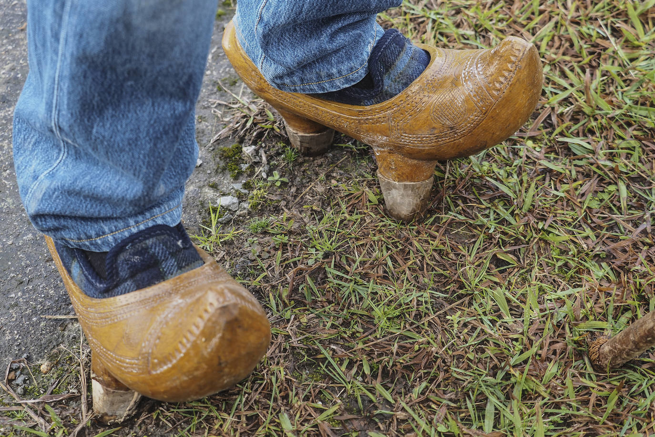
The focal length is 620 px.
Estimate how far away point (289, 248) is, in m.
0.638
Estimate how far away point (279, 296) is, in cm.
60.0
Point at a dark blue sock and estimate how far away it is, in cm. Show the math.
Location: (132, 262)
Edges: (69, 274), (195, 249)
Size in pixels = √((195 − 69)² + (274 − 249)²) = 128 px
Real size ≈ 9.7 cm
Depth = focal length × real size / size in pixels = 620 × 9.7 / 128 = 47.0 cm
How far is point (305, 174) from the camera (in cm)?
71.6
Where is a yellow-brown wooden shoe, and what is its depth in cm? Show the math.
Location: (416, 113)
Edges: (285, 124), (534, 103)
Size in pixels = √((534 − 285)² + (124 − 103)²) = 250 px
Real size ≈ 23.6 cm
Depth = focal length × real size / size in pixels = 620 × 23.6 / 250 = 58.5 cm
